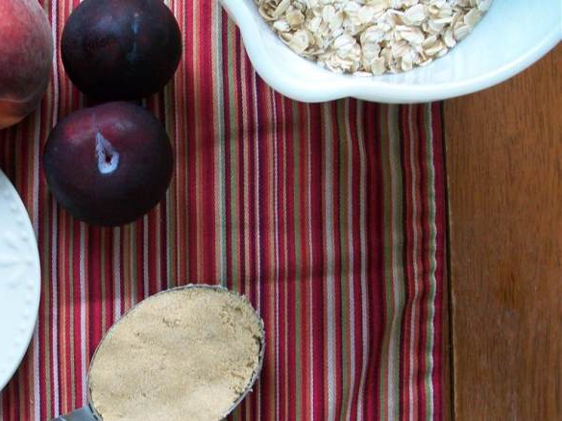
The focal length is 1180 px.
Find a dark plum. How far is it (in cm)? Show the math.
Location: (108, 163)
Edges: (46, 177), (171, 150)
Apparent size = √((171 - 46)² + (177 - 150)²) = 128 px
Real size ≈ 6.0 cm
Depth = focal length × real size / apparent size = 1180 × 6.0 / 128 = 55.3 cm
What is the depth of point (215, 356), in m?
0.582
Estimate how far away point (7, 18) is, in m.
0.547
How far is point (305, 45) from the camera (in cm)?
55.3
